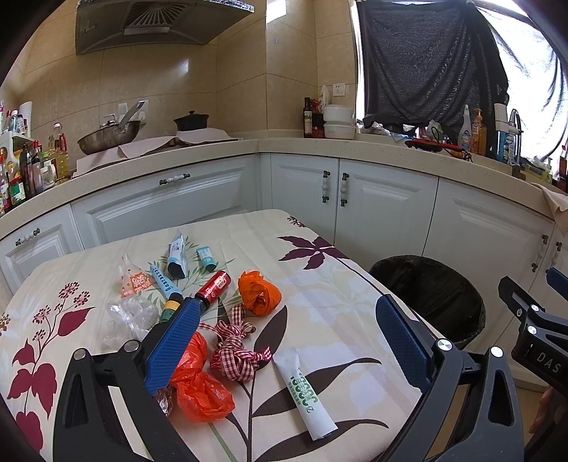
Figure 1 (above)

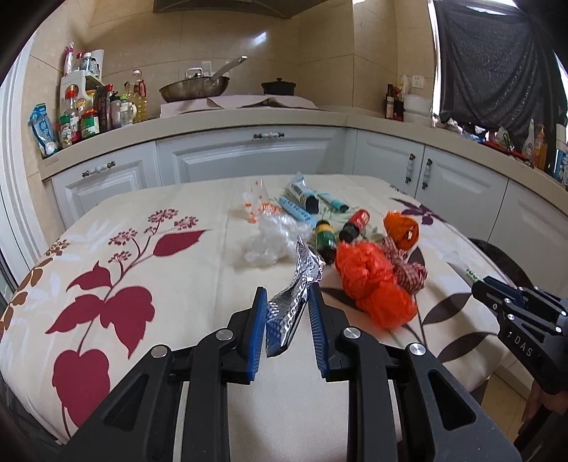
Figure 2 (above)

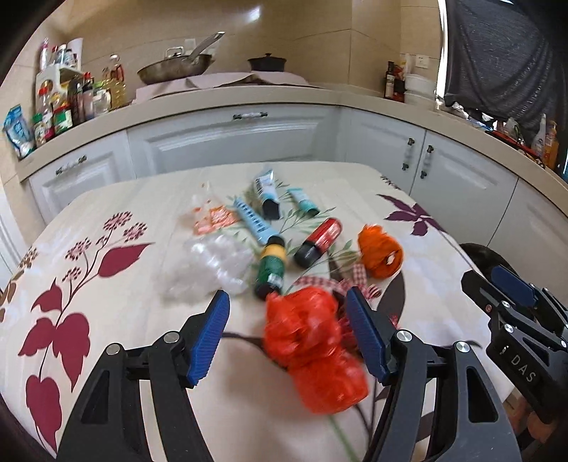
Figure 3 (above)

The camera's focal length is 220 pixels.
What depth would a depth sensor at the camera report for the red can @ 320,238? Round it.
Roughly 22 cm
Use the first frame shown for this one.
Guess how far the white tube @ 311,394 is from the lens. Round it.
Roughly 14 cm
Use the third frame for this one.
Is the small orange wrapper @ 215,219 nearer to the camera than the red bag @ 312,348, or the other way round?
The red bag
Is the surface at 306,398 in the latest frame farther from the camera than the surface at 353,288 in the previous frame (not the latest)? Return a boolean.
False
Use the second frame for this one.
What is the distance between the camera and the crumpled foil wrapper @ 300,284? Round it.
Roughly 13 cm
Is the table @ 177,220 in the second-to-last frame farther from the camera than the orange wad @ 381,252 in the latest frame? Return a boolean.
True
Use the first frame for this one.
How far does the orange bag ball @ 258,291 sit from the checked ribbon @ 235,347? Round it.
Roughly 7 cm
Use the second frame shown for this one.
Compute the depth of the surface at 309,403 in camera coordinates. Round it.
Roughly 11 cm
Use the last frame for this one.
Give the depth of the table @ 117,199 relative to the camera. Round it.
Roughly 33 cm
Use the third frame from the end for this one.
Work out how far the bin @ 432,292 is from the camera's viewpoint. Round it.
Roughly 43 cm
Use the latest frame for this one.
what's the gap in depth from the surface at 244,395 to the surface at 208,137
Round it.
Roughly 48 cm
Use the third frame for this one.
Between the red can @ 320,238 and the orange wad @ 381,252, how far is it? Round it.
Roughly 6 cm
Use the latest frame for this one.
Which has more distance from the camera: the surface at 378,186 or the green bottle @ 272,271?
The surface at 378,186
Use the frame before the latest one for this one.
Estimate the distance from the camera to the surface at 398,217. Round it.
Roughly 25 cm
